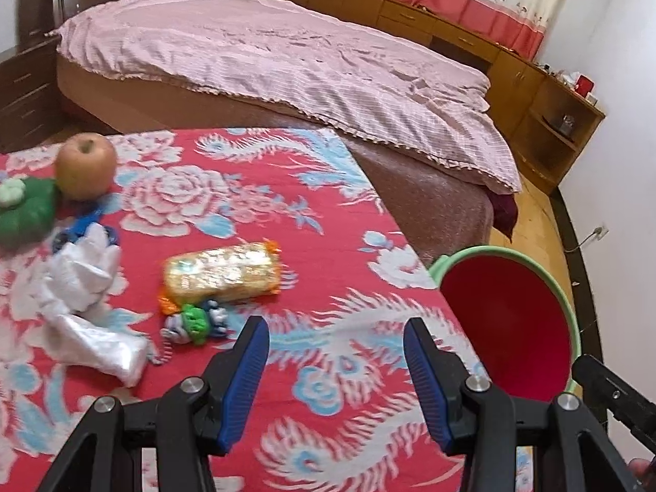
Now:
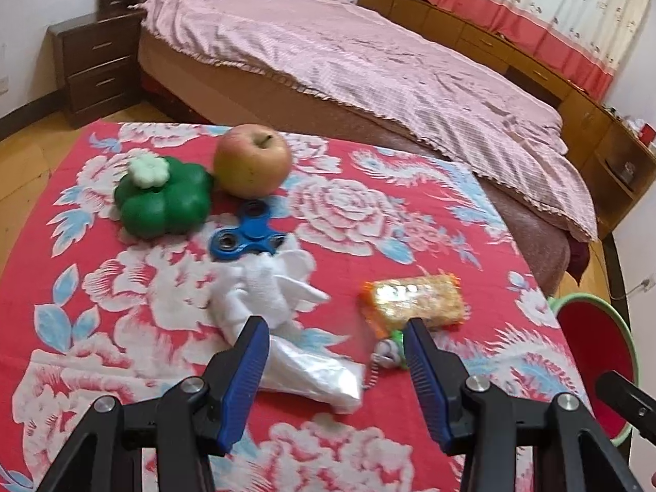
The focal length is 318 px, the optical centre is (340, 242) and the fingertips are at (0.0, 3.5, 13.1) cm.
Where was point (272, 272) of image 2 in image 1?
[67, 259]
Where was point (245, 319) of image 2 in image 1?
[47, 302]
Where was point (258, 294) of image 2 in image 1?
[58, 280]
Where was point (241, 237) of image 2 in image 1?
[73, 235]
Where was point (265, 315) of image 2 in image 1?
[64, 298]
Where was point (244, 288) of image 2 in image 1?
[51, 275]
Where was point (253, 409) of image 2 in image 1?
[66, 383]
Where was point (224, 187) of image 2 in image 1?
[68, 195]
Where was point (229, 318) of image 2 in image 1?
[43, 303]
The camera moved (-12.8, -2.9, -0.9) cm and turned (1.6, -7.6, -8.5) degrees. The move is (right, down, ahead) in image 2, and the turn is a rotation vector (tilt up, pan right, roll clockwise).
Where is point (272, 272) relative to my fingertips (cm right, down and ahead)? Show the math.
Same point in image 1: (67, 259)
Lens distortion: too large to triangulate
Depth ≈ 19.5 cm
Right of the camera = (x − centre x) × depth / focal length = (272 − 340) × 19.5 / 318 = -4.2 cm
Down from the camera = (y − centre y) × depth / focal length = (272 − 242) × 19.5 / 318 = 1.8 cm
From the fingertips = (right, down, depth) − fingertips = (-4.2, 1.8, 19.5) − (0.0, 3.5, 13.1) = (-4.2, -1.7, 6.4) cm
Between the fingers? no
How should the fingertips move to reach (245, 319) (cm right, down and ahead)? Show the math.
Same point in image 1: (47, 302)
Lens distortion: too large to triangulate
Depth ≈ 18.1 cm
Right of the camera ≈ -5.7 cm
Down from the camera ≈ 4.6 cm
From the fingertips = (right, down, depth) − fingertips = (-5.7, 4.6, 18.1) − (0.0, 3.5, 13.1) = (-5.7, 1.1, 5.0) cm
Between the fingers? no
